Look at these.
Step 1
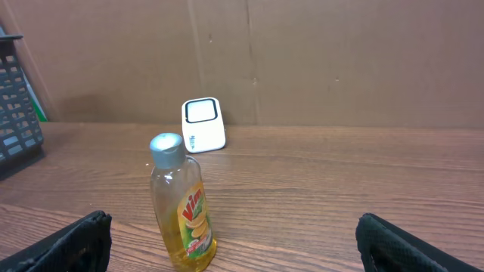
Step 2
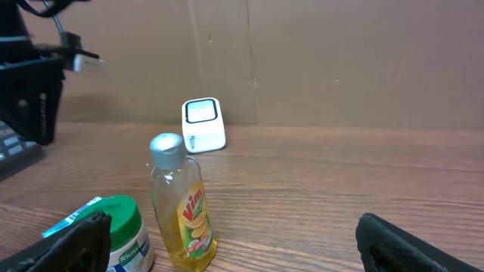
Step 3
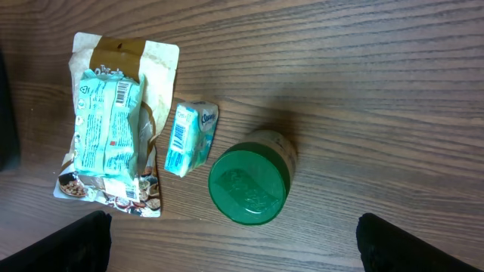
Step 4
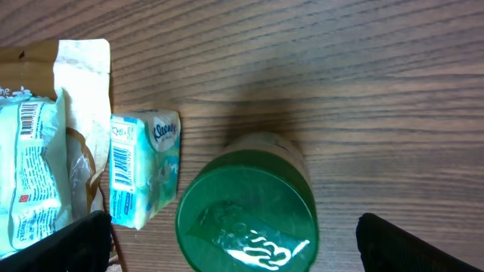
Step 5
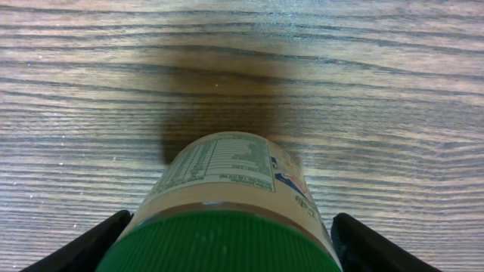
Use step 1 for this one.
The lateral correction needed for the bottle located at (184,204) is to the left.
